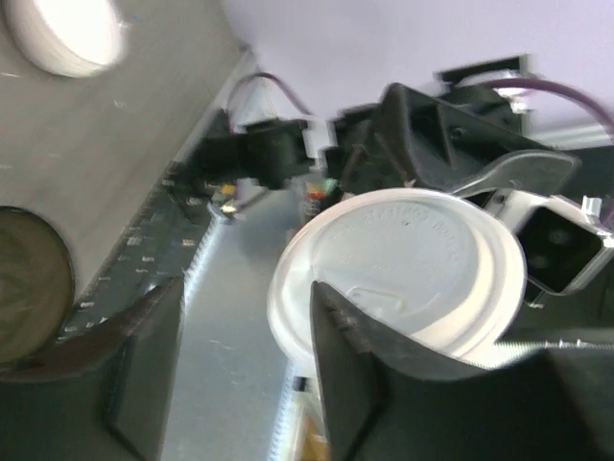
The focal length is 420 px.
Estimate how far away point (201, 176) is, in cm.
57.0
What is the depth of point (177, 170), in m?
0.527
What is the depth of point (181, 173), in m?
0.529
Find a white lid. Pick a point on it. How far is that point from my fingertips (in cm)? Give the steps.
Where the fingertips would meet: at (244, 283), depth ≈ 14.9 cm
White lid: at (405, 247), depth ≈ 15.9 cm
Ahead = object depth - fingertip depth = 15.9 - 14.9 = 1.0 cm
Right of the fingertips ≈ 6.2 cm
Down from the fingertips ≈ -1.2 cm
Total distance = √(ahead² + right² + down²) = √(1.0² + 6.2² + (-1.2)²) = 6.4 cm
